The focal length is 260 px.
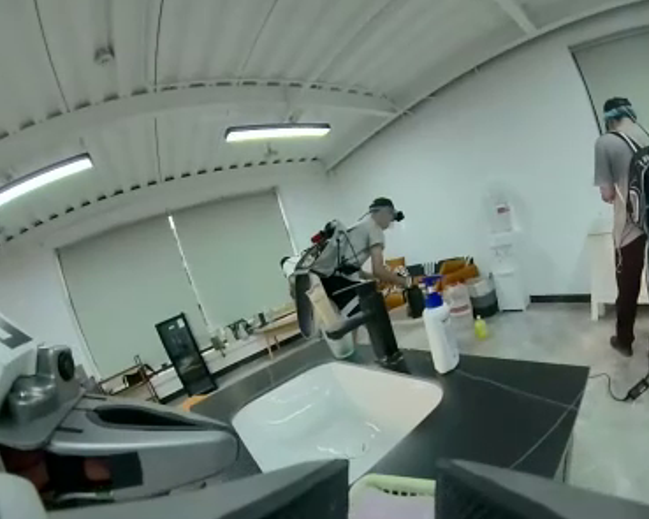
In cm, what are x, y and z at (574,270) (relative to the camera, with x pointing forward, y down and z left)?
(181.6, -3.9, -227.9)

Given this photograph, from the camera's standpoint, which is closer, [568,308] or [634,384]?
[634,384]

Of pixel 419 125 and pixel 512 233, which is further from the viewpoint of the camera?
pixel 419 125

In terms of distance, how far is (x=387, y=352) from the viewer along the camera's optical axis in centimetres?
52.0

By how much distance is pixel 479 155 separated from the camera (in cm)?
252.6

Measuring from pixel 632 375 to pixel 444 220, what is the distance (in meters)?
2.55

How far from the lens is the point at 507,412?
0.23 metres

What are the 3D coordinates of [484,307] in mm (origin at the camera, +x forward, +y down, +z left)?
(2260, 413, -1552)

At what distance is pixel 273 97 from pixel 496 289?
9.330 feet

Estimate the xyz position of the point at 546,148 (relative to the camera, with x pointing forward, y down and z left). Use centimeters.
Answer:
(193.8, -116.9, -193.5)

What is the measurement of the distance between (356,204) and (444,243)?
169.7 cm

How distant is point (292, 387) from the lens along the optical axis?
62.1 centimetres

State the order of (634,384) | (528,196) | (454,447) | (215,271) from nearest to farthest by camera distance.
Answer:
(454,447) < (634,384) < (528,196) < (215,271)

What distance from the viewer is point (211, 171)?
3948 millimetres

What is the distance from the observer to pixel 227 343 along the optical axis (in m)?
3.68

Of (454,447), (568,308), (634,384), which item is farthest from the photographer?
(568,308)

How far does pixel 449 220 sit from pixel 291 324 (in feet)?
8.32

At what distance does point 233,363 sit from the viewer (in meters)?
3.53

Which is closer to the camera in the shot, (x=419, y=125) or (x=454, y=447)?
(x=454, y=447)

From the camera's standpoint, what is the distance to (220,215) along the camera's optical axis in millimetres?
4137

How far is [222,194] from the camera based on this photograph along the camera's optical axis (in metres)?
4.07

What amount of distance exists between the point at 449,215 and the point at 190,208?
3.53 meters

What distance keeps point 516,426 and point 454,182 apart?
3.10 metres
